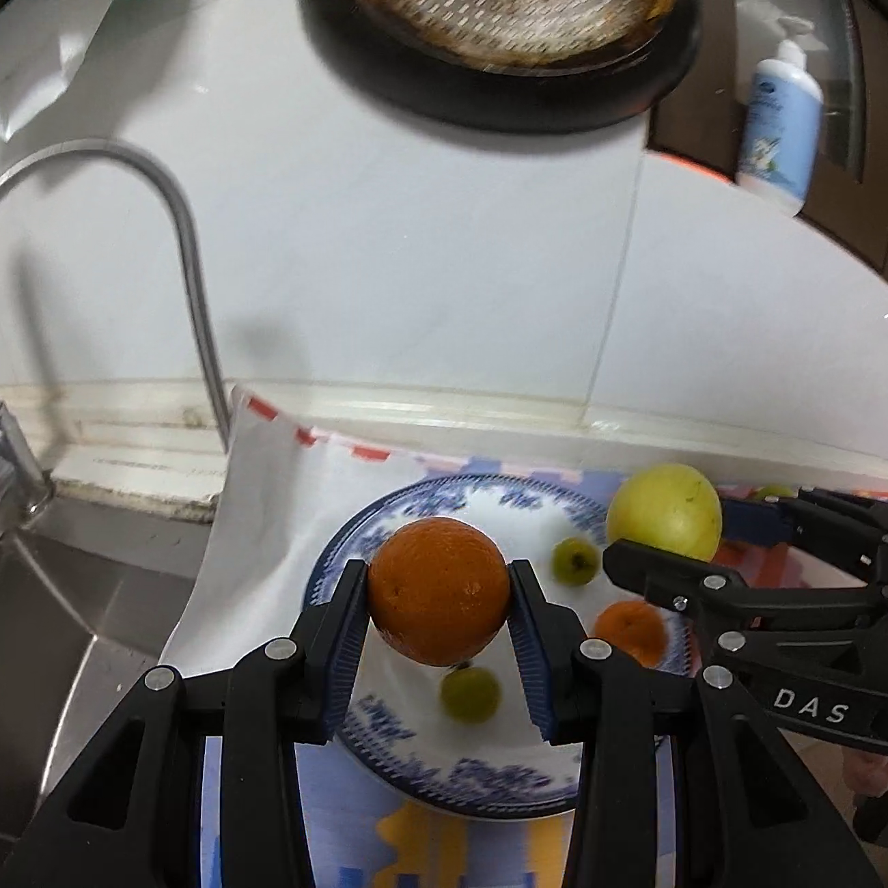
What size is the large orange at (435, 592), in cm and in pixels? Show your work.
True size ≈ 3.9 cm
Opposite edges: (394, 648), (481, 533)
Apparent size = sqrt((481 - 394)^2 + (648 - 533)^2) = 144 px
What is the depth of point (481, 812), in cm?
12.9
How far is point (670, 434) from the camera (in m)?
0.301
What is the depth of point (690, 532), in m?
0.129
